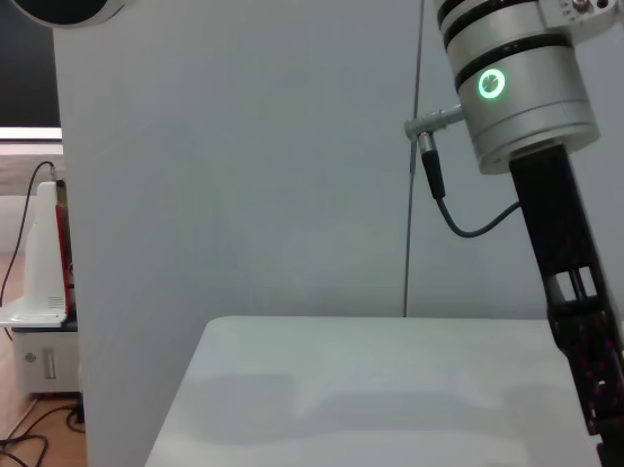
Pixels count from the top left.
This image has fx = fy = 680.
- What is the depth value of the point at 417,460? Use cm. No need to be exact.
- ~45 centimetres.
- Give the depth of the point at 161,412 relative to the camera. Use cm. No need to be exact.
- ~79 centimetres.
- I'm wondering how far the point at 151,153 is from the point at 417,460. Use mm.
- ~429 millimetres.
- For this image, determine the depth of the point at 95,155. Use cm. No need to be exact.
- ~72 centimetres.
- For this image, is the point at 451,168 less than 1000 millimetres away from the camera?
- Yes.
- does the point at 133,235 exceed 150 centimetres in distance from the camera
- No.
